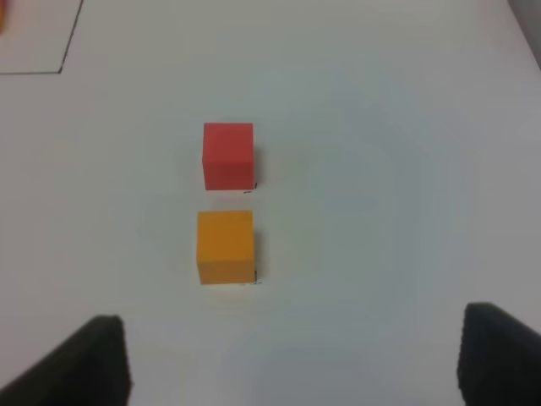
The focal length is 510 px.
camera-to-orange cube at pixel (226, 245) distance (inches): 14.4
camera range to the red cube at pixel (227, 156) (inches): 16.2
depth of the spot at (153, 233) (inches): 16.3
